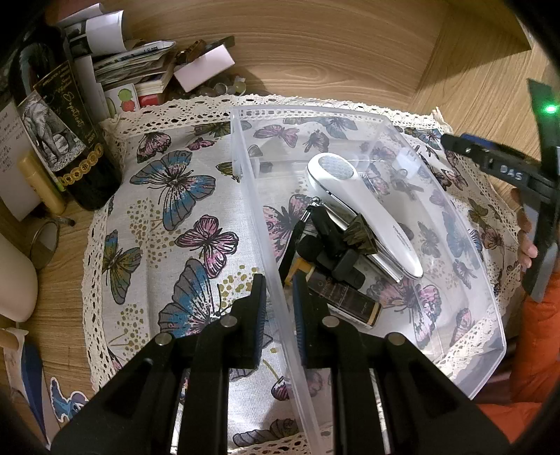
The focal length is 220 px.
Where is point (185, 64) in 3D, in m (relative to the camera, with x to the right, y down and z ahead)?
(-0.114, -0.194, 0.185)

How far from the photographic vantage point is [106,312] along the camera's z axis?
4.76 inches

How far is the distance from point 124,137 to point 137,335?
214 millimetres

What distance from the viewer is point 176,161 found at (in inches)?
8.03

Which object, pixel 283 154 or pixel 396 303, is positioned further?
pixel 283 154

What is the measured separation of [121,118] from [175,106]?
0.066m

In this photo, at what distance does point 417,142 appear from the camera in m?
0.315

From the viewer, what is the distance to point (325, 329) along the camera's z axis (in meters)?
0.072

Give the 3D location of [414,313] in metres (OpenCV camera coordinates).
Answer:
(0.122, 0.080, 0.156)

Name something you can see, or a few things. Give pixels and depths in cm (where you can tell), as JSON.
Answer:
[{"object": "dark bottle", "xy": [343, 301], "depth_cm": 14.3}, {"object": "wine bottle", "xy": [60, 116]}, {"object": "black adapter", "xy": [333, 245], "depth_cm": 15.1}, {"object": "small round mirror", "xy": [46, 238]}, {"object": "clear plastic bin", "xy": [245, 182]}, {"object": "butterfly cloth", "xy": [168, 210], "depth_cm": 17.8}]

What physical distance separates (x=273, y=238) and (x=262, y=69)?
0.930 ft

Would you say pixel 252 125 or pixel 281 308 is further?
pixel 252 125

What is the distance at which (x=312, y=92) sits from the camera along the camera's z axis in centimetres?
34.0

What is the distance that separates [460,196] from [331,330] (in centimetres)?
35.3

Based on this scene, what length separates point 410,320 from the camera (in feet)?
0.499

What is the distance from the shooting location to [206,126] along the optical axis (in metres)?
0.227

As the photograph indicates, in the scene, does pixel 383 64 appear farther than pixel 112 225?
Yes

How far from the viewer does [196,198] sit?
0.188 metres
